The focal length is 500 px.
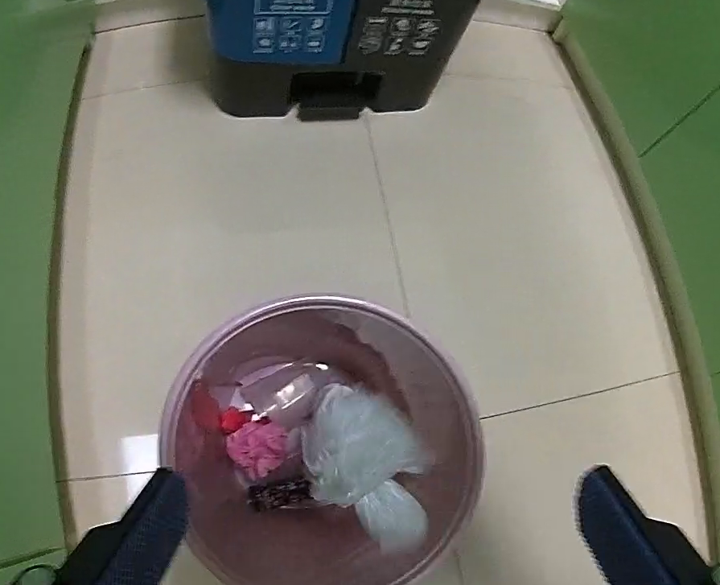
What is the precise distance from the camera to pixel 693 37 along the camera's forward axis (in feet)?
1.858

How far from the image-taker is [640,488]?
62.8 cm

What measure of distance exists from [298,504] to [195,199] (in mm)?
432

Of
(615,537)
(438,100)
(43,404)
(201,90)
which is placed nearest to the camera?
(615,537)

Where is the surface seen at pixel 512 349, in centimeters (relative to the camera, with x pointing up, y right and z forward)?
(-7.8, 21.4, 66.8)

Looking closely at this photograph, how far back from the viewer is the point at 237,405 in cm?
48.1

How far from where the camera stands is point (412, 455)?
0.418 metres

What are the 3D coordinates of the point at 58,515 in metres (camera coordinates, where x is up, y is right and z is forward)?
(-0.231, -0.333, 0.425)

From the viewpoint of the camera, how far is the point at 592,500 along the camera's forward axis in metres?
0.097

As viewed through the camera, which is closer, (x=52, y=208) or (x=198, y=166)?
(x=52, y=208)

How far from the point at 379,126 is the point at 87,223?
0.466 m

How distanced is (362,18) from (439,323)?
420 mm

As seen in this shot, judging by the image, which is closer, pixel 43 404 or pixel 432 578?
pixel 43 404

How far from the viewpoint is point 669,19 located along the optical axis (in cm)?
60.2

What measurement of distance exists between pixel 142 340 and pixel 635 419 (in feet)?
2.364

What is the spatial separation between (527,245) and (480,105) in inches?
11.05

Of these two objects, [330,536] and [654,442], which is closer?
[330,536]

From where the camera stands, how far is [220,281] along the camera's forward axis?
24.80 inches

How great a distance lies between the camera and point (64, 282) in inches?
23.25

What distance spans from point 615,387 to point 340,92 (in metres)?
0.619

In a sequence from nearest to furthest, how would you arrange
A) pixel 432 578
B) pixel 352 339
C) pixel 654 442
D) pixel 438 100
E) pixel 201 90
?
pixel 352 339 → pixel 432 578 → pixel 654 442 → pixel 201 90 → pixel 438 100

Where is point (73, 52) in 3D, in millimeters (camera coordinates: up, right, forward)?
(379, -440, 605)

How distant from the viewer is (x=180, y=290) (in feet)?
2.024
